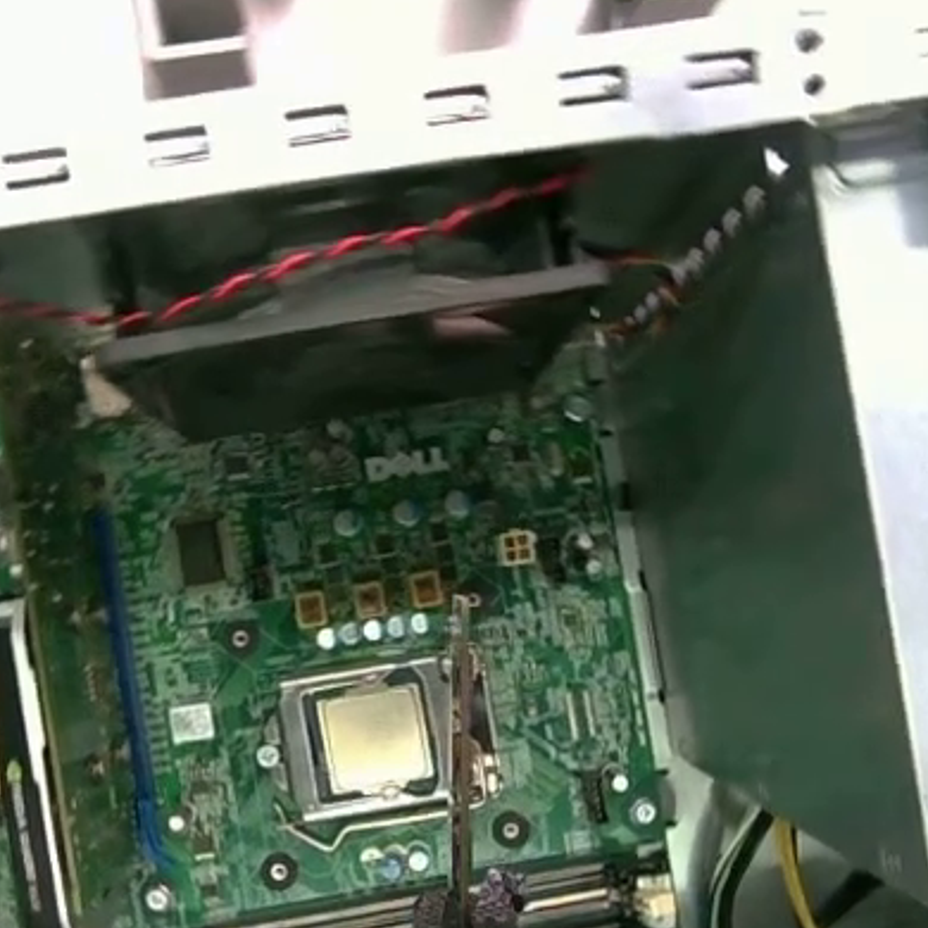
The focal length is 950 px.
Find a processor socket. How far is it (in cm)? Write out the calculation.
Location: (365, 729)
Edge pixels: (358, 667), (379, 813)
Size in the image = √((379 − 358)² + (813 − 667)²) = 148 px
Real size ≈ 4.7 cm
Depth = focal length × real size ÷ size in the image = 950 × 4.7 ÷ 148 = 30.2 cm
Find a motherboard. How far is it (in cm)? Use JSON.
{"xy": [153, 650], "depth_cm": 30.4}
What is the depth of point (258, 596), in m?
0.301
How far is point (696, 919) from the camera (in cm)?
31.5
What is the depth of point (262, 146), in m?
0.148
